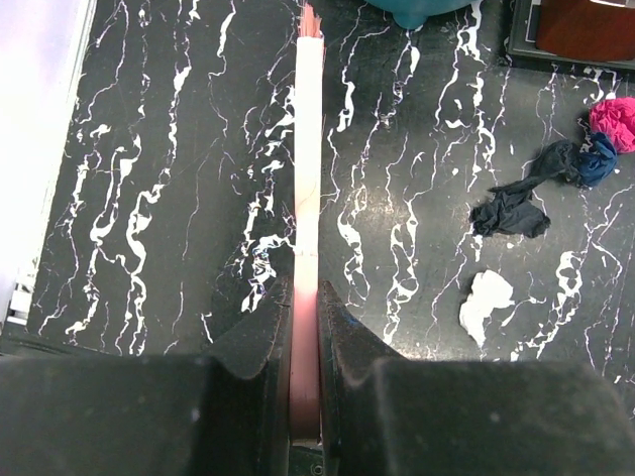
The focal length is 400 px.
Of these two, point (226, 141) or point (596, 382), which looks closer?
point (596, 382)

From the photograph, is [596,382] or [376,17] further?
[376,17]

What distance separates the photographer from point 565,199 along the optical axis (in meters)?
0.389

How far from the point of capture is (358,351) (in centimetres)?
8.2

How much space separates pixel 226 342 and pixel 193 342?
0.347 m

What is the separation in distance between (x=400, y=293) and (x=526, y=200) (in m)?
0.150

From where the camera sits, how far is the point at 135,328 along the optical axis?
0.408 meters

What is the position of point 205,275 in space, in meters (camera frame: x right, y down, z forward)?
(-0.116, 0.039, 0.406)

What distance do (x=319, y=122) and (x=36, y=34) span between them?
0.435 meters

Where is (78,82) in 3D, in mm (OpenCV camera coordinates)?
(-258, -168, 419)

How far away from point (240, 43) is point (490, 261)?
13.32 inches

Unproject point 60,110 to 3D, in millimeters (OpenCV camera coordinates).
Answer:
(-278, -138, 419)

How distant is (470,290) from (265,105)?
280 millimetres

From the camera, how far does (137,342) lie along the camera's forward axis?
0.407 m

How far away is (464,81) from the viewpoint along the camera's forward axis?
1.305 ft

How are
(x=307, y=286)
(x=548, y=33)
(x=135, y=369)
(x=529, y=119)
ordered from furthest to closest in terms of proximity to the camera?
(x=529, y=119), (x=548, y=33), (x=307, y=286), (x=135, y=369)

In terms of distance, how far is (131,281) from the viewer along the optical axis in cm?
41.0

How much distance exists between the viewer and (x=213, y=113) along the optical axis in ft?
1.346

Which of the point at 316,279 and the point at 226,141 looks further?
the point at 226,141

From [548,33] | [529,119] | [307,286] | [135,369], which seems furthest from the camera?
[529,119]

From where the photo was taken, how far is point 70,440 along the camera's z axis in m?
0.029

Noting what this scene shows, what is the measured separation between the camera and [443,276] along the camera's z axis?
394 mm

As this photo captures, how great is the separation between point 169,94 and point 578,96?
1.364ft
